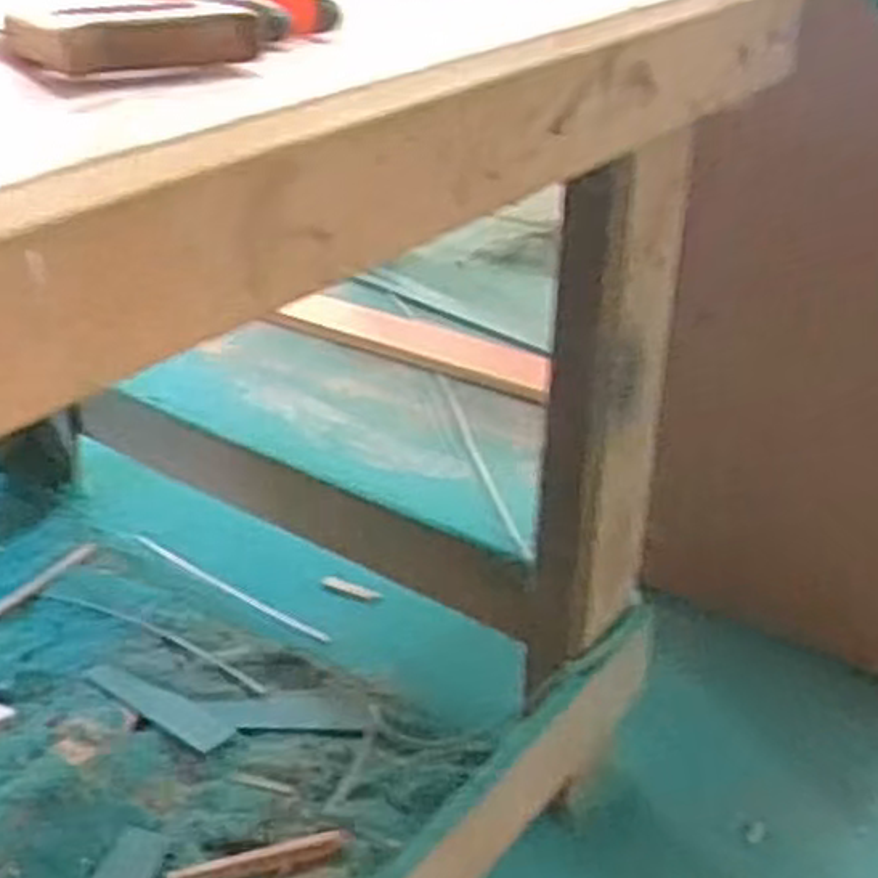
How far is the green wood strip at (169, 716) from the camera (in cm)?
128.2
